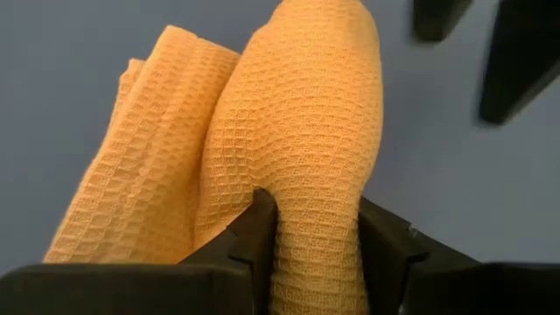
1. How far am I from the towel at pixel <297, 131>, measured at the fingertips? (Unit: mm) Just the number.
36
